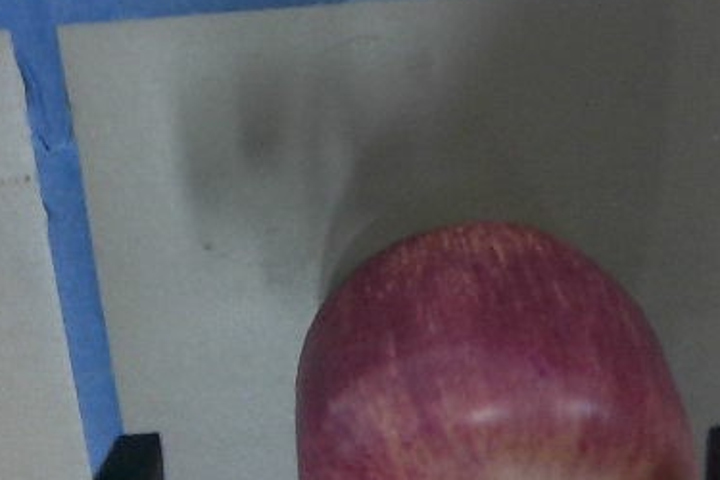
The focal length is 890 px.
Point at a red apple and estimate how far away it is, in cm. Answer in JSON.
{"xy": [494, 434], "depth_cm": 14.1}
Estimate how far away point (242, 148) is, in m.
0.194
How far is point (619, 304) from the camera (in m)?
0.167
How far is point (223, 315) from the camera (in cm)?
20.5
